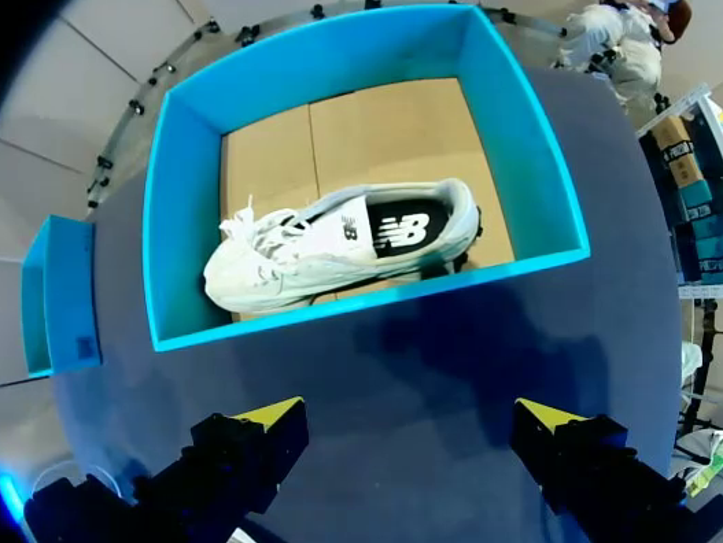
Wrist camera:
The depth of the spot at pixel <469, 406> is 29.1 cm.
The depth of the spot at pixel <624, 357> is 26.0 cm.
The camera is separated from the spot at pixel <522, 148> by 22.5 cm.
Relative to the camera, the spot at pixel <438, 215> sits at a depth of 27.0 cm.
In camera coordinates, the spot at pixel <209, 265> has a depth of 29.1 cm.
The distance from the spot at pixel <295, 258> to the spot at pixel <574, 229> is 22.5 cm.
